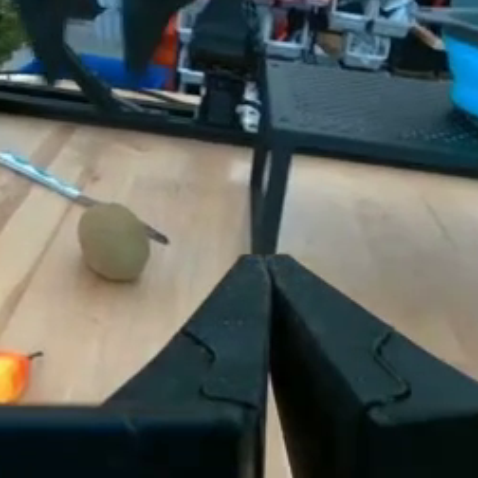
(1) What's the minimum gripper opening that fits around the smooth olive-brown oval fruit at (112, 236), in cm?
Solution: 5.3 cm.
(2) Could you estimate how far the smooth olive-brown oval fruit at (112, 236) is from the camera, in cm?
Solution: 46.8 cm.
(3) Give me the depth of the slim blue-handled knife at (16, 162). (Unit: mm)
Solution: 632 mm.
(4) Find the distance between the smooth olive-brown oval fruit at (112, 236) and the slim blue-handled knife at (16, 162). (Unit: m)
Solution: 0.213 m.
